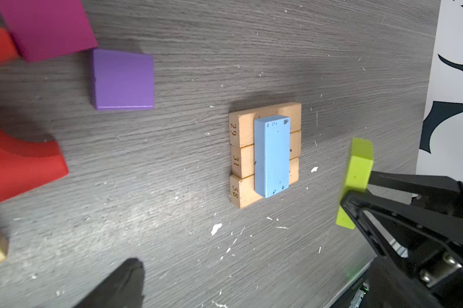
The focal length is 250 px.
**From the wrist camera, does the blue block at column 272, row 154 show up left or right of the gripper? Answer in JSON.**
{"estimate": "right"}

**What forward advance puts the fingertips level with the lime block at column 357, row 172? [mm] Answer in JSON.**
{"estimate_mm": 83}

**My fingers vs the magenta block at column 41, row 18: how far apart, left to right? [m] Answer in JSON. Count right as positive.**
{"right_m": -0.092}

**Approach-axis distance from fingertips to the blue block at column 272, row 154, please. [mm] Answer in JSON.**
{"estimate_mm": 111}

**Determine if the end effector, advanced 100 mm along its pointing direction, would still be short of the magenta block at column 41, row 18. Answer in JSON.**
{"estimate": false}

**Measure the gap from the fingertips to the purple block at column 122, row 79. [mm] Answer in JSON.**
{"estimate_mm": 111}

